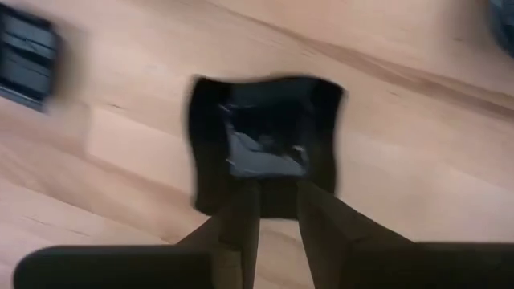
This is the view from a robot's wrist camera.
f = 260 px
Prompt: How far is the fingertip position from the small black plate at (265,137)? Give it in cm.
Response: About 7 centimetres.

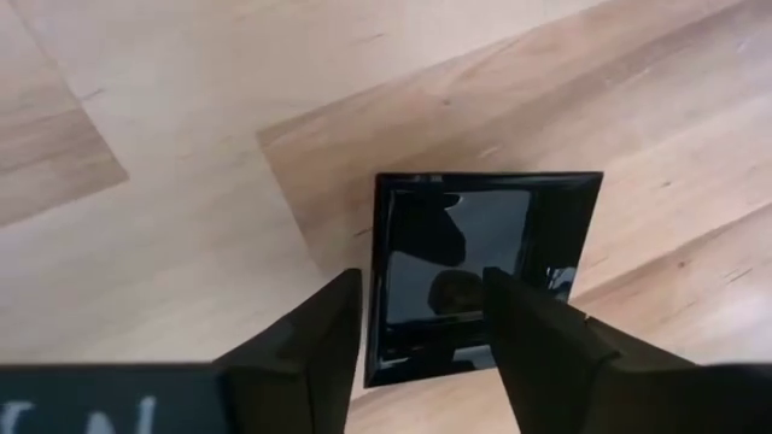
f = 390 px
Prompt: How far is the fingertip position from the glossy square plate at (484,261)? Give it in cm.
Response: About 2 centimetres.

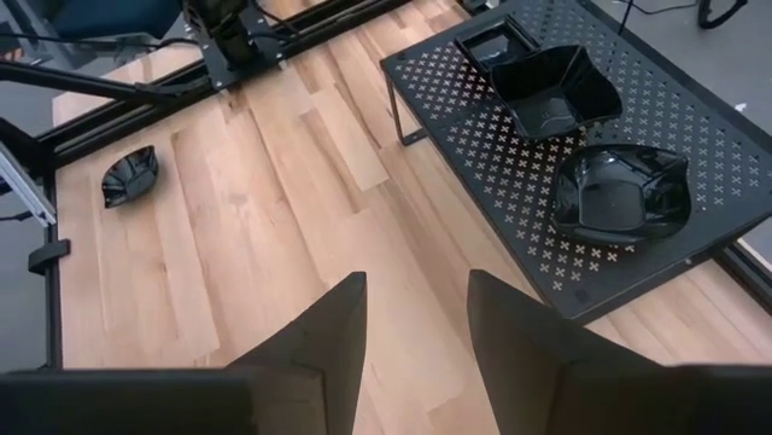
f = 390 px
Prompt: How far is the fingertip position from the wavy-edged plate at (621,191)? Give it in cm.
Response: About 26 centimetres.

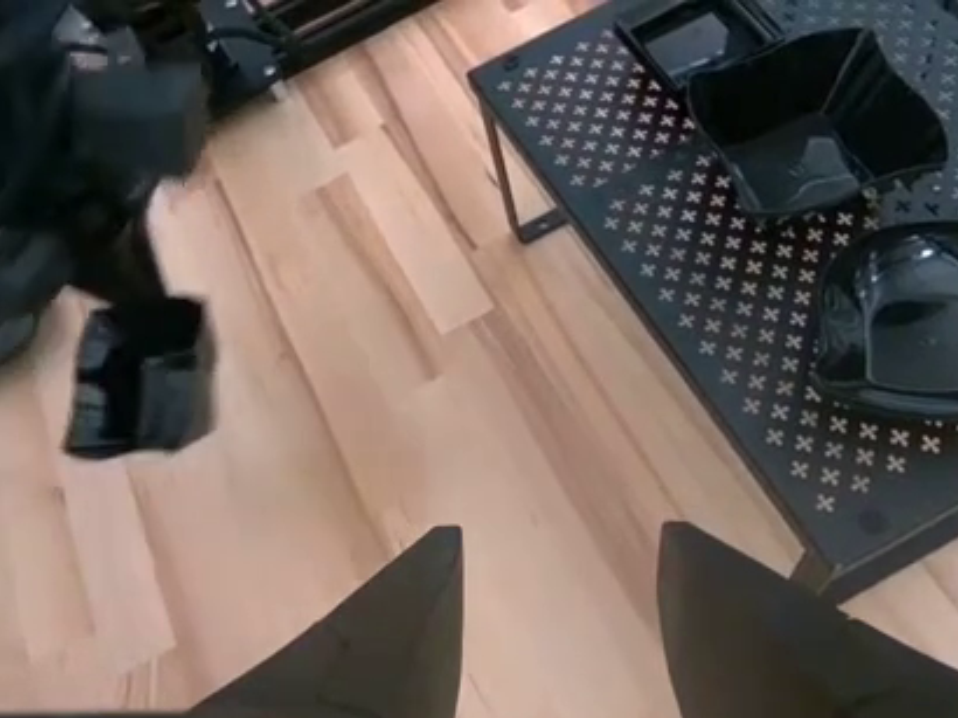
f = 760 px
Prompt: How far is the fingertip position from the angular at (816,113)? Give it in cm.
Response: About 33 centimetres.

